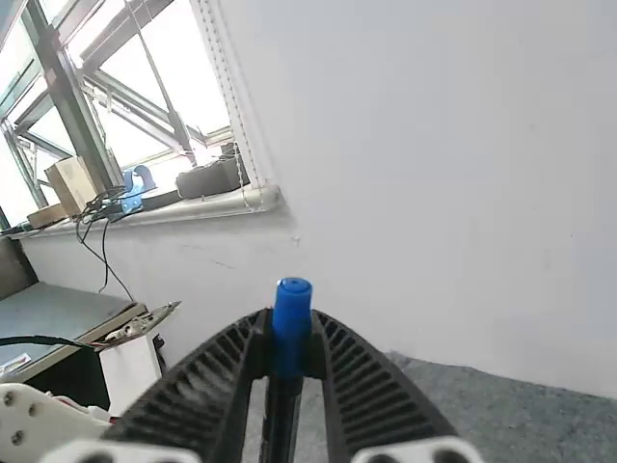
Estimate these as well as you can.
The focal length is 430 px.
Query: Find out if the cardboard box seen at (71, 183) is farther than 2700 mm from the camera
Don't guess: give "none" if it isn't shown.
Result: No.
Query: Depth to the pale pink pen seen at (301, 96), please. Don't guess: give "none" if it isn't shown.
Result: none
Query: Which has more distance from the camera: the spot at (459, 371) or the windowsill seen at (198, 205)? Don't guess: give "none" if it isn't shown.
Result: The windowsill seen at (198, 205) lies farther out.
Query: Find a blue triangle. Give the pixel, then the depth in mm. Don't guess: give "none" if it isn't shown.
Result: none
